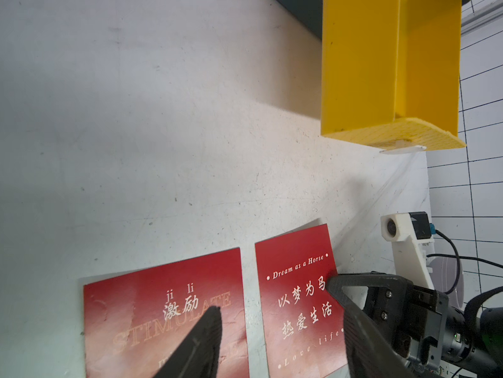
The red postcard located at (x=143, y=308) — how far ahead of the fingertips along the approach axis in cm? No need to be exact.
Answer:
2 centimeters.
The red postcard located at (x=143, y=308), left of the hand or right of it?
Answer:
Left.
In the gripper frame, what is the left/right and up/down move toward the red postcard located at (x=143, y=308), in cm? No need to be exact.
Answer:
Left 8 centimeters and down 3 centimeters.
